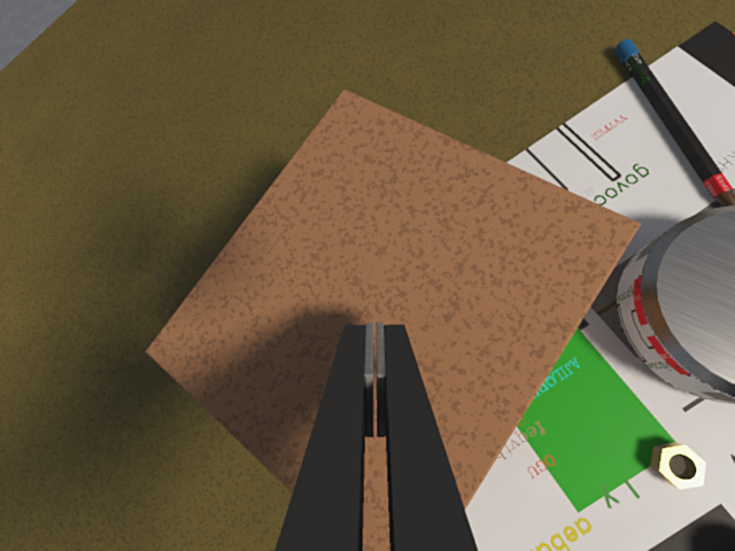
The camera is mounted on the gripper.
The nut at (690, 460) lies at a distance from the pencil at (675, 124) of about 17.1 cm.
Measured from the camera, the nut at (690, 460) is 16.4 cm away.
Weighing the pencil at (675, 124) against the box at (392, 258) for camera distance, the nearer is the box.
As the crow flies, the spot at pixel (655, 411) to the box at (392, 258) is 15.6 cm.
The distance between the lens and the spot at pixel (7, 186) is 31.7 cm.
